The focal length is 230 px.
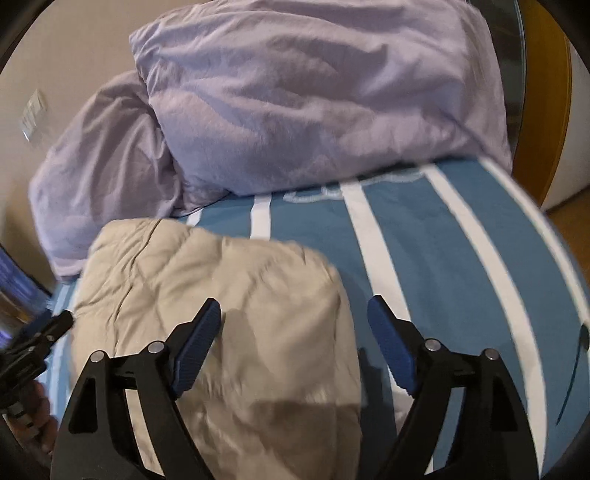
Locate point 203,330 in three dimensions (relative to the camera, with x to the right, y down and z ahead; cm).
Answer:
(-4.1, 4.0, 9.1)

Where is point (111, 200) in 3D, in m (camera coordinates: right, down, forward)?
(-0.343, -0.077, 0.317)

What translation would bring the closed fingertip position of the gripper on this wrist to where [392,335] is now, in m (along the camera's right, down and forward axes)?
(0.040, 0.002, -0.047)

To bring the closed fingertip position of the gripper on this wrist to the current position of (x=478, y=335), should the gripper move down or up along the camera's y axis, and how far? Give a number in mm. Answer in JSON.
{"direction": "down", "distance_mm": 44}

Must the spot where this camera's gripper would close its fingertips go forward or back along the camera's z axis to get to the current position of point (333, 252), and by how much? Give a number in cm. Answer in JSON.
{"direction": "forward", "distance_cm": 11.1}

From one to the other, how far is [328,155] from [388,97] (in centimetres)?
12.0

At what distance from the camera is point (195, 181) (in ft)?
1.103

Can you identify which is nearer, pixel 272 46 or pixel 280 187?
pixel 272 46

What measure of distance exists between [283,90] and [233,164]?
118 millimetres

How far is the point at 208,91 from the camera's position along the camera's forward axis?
0.763 ft

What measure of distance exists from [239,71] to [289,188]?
0.592 ft

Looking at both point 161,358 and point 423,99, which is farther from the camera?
point 423,99

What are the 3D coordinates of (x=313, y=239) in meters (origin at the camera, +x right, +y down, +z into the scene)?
(0.022, -0.003, 0.259)

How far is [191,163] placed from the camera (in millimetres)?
300

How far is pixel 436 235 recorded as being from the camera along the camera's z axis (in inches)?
8.36

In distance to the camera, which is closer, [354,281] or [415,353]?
[415,353]

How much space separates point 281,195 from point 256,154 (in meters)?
0.076

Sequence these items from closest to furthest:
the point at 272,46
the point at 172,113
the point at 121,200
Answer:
the point at 272,46, the point at 172,113, the point at 121,200

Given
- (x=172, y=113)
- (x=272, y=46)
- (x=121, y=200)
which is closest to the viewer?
(x=272, y=46)

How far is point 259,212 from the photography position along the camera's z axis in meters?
0.317

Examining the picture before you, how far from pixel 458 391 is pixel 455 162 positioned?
1.045 feet

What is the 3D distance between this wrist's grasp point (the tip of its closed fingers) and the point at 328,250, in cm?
12.4

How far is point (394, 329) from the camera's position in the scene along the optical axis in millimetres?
82

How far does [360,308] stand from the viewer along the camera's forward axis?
0.192 metres

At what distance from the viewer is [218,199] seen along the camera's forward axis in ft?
1.230

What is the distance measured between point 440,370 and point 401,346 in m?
0.020

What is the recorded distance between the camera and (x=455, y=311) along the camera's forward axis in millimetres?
157
